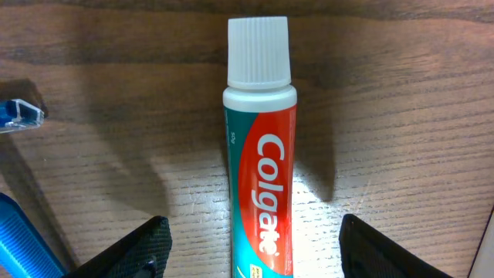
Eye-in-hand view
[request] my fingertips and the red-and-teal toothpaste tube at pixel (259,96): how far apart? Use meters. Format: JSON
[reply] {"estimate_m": 0.054}
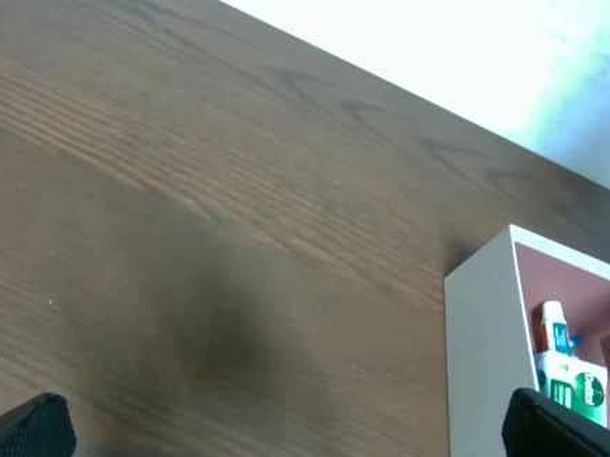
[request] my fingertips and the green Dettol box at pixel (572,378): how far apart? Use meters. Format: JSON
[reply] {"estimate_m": 0.374}
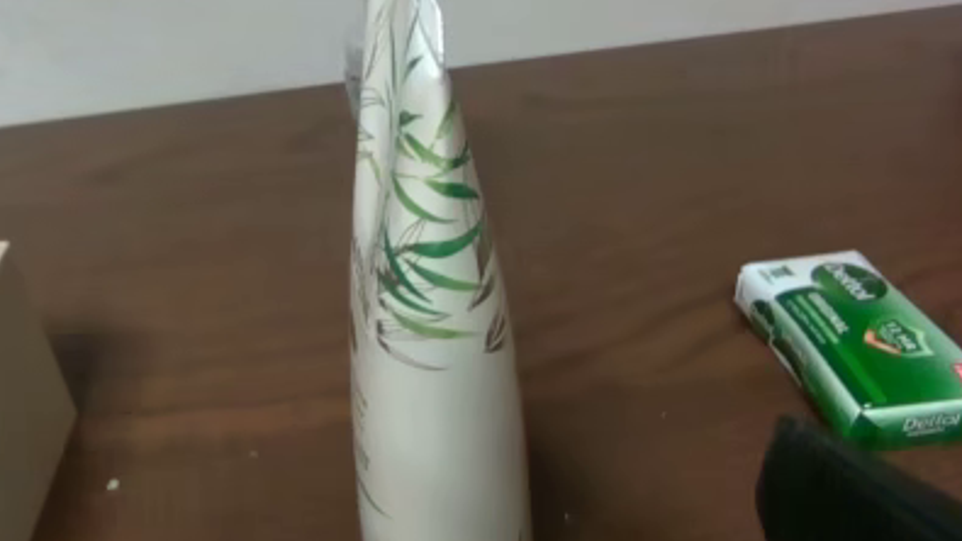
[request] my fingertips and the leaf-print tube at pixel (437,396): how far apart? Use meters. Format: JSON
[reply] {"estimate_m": 0.084}
